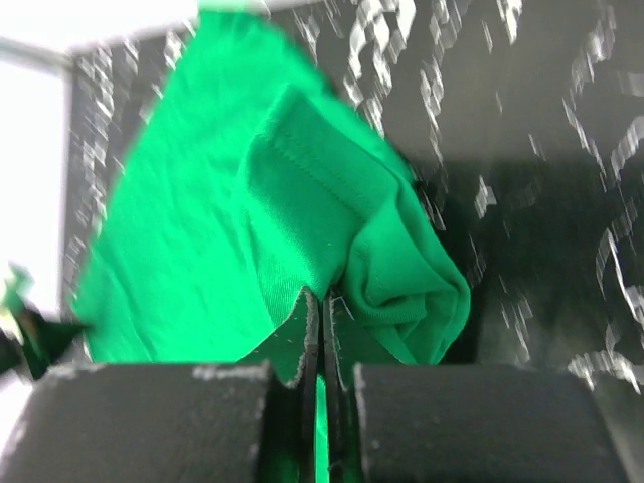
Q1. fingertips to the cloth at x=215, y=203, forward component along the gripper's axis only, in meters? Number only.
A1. 0.181

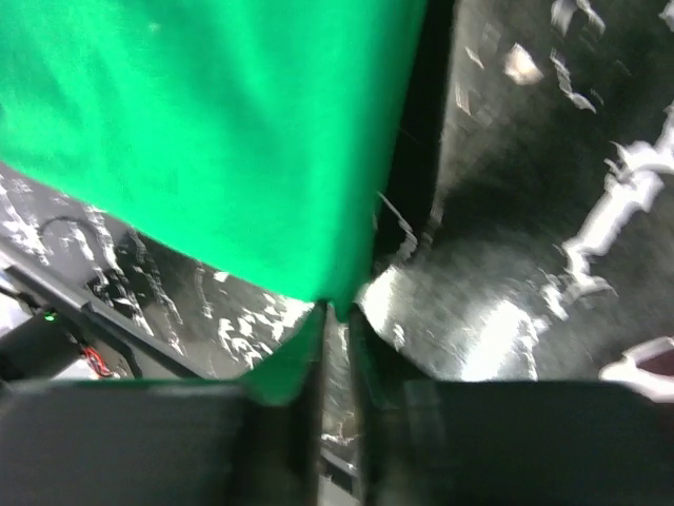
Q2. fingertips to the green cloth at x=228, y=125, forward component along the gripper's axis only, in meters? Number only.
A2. 0.035

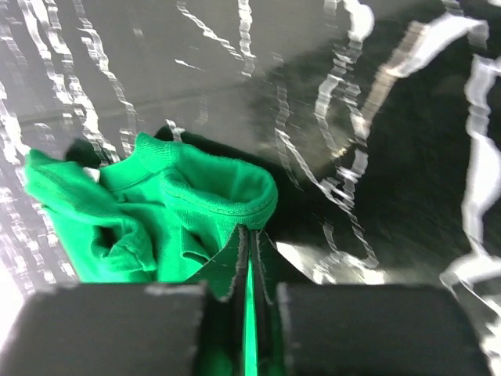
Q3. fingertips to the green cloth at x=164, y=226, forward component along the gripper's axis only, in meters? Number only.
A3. 0.018

